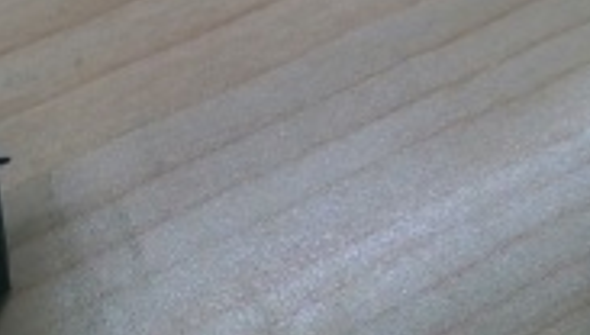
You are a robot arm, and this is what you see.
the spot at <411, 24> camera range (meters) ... 0.11
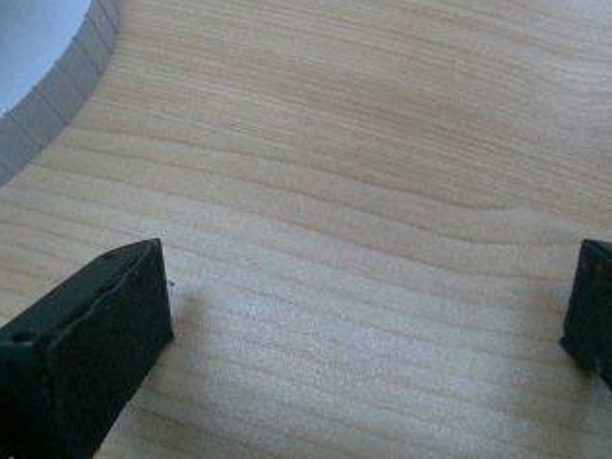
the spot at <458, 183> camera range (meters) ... 0.11
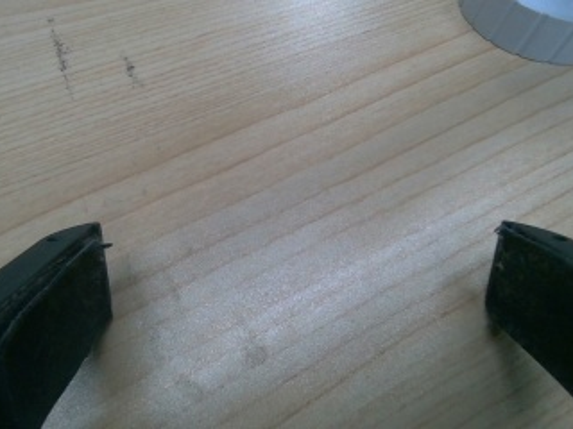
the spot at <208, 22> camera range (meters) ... 0.14
